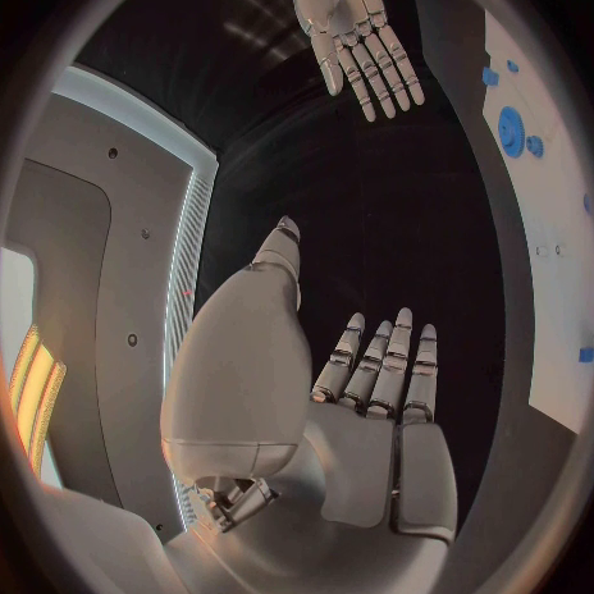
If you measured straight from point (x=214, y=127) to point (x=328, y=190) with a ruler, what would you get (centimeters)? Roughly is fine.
roughly 123 centimeters

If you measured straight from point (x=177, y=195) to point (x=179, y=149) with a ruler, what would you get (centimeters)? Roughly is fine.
roughly 36 centimeters

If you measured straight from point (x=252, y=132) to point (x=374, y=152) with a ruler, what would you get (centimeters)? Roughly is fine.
roughly 102 centimeters

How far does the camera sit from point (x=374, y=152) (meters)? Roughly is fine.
Estimated at 0.52 meters.

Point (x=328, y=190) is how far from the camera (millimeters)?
Roughly 622 millimeters from the viewpoint.

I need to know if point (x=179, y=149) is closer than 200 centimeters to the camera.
yes

